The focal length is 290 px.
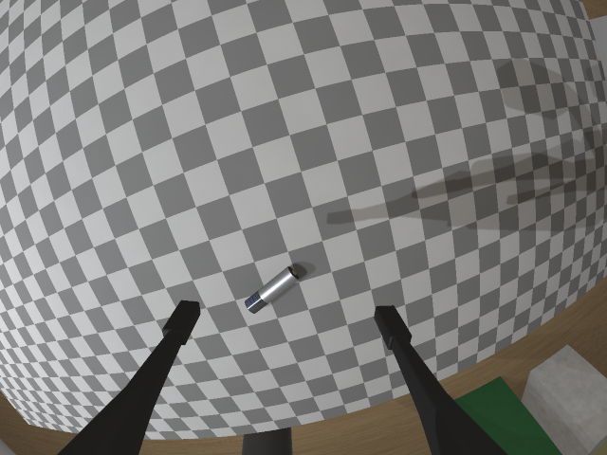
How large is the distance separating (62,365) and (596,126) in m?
0.783

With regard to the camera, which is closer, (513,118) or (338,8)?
(338,8)

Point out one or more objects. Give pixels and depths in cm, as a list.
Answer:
- battery (271,290): 22.9 cm

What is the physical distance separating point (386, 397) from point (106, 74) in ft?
1.464

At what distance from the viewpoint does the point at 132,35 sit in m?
0.175

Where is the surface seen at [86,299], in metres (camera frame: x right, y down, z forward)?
(-0.228, 0.075, 0.236)

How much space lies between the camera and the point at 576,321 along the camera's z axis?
3.885 feet

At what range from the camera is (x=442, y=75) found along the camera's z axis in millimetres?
202

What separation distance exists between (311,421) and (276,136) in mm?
322

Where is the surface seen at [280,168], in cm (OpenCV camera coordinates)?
(-1.8, -4.5, 21.7)

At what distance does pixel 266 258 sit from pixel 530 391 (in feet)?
6.781

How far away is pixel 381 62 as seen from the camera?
0.198 meters

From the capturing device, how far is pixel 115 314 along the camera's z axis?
0.796 ft

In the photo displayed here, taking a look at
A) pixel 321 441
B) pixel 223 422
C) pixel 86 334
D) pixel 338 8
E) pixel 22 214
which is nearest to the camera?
pixel 338 8

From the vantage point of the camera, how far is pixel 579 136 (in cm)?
22.2

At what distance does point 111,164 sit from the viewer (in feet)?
0.670

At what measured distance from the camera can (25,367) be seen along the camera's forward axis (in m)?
0.263

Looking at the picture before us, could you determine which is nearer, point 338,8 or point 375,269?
point 338,8
